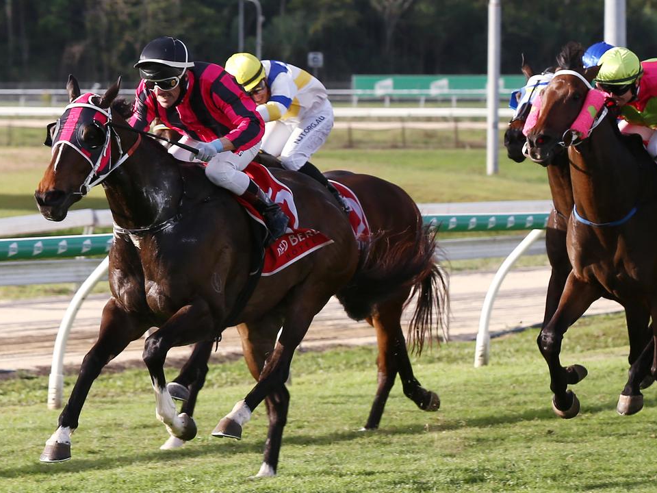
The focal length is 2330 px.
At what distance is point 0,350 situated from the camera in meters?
16.6

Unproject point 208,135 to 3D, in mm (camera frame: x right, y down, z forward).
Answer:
(-558, -513, 10823)

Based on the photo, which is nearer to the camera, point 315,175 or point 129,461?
point 129,461

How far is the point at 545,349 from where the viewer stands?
1154cm

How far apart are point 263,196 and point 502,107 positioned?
61.3 m

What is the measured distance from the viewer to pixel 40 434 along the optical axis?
1154 cm

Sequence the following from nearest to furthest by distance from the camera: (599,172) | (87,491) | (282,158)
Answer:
(87,491)
(599,172)
(282,158)

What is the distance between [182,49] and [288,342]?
151 centimetres

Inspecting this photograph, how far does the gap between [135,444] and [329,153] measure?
39.8m

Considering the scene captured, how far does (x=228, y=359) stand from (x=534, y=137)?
24.1ft

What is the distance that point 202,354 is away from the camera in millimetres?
11455

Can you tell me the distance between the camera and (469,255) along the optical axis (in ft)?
64.5

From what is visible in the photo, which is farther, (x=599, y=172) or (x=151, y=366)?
(x=599, y=172)

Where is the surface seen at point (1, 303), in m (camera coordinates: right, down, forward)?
(-2.89, 0.50, 20.52)

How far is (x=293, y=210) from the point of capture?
11116mm

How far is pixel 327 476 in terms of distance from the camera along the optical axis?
9.57 meters

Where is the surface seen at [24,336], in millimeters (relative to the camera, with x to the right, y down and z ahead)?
(-2293, 679, 17554)

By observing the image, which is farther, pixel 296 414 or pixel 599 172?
pixel 296 414

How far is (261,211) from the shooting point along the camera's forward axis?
10.6 meters

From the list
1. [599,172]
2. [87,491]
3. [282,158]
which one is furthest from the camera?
[282,158]

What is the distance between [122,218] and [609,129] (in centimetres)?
262

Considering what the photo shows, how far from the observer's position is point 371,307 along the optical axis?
1250 centimetres

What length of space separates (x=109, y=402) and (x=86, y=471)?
4.09 metres
